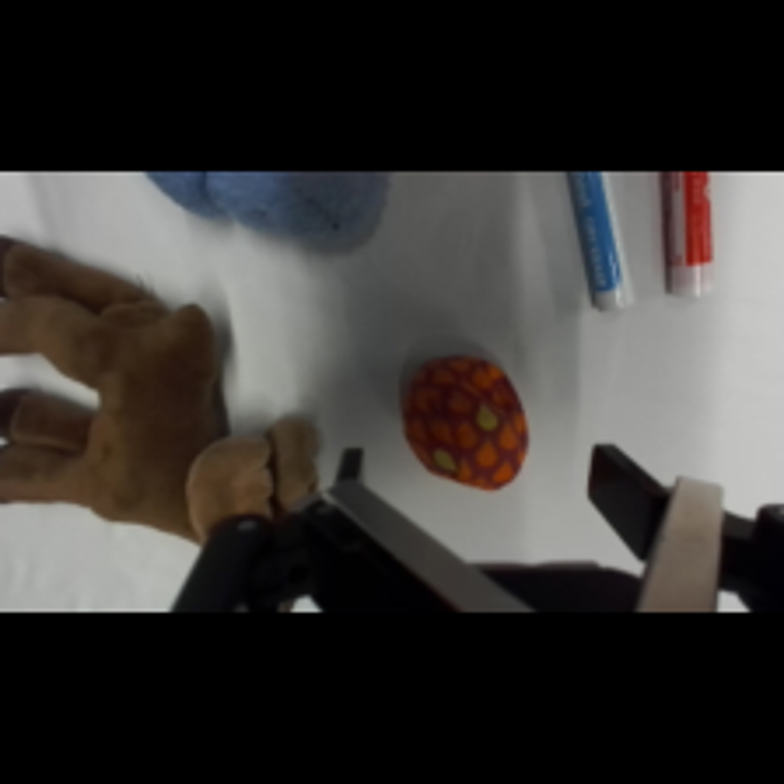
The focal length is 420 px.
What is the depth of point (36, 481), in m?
0.209
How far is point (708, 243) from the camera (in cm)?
21.4
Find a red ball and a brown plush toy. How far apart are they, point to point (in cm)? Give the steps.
Red ball: pixel (467, 421), depth ≈ 19.9 cm
Brown plush toy: pixel (124, 411), depth ≈ 18.9 cm
Difference across the image ≈ 15.5 cm
Depth difference = 19.9 − 18.9 = 1.0 cm
Total distance = √(difference across the image² + depth difference²) = √(15.5² + 1.0²) = 15.5 cm
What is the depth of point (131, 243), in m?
0.216
